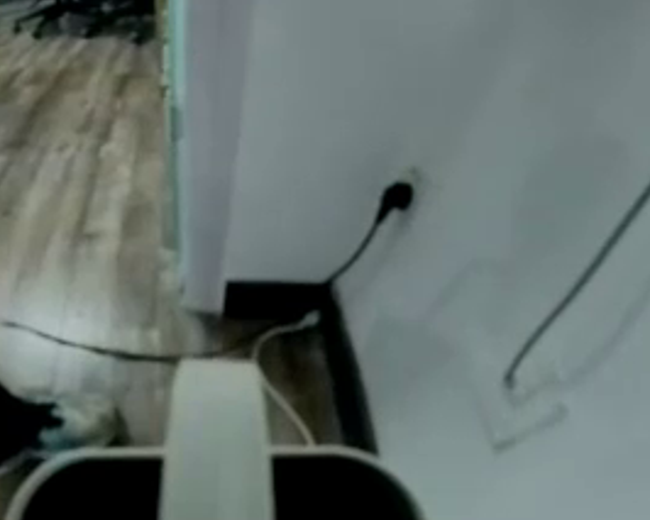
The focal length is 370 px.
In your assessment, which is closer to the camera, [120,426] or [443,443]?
[443,443]

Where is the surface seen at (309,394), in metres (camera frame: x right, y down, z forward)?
(-0.021, 0.240, 0.651)

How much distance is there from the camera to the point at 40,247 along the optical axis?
2.351 feet

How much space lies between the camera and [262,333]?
28.24 inches

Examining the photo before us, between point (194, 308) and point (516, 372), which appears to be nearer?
point (516, 372)

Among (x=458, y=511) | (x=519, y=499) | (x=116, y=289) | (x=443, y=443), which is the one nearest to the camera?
(x=519, y=499)

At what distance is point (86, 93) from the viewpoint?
4.411 feet

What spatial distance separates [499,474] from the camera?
0.31 meters

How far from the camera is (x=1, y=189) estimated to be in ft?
2.74

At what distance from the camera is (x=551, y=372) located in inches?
11.50

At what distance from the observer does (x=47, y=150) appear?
3.313 feet

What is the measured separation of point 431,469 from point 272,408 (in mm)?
304

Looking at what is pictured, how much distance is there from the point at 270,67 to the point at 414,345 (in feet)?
1.24

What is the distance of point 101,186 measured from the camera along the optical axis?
922mm

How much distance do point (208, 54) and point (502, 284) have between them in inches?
15.22

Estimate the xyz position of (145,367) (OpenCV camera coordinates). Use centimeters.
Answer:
(-31.6, 18.0, 58.5)

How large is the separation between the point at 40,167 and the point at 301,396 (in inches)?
40.05
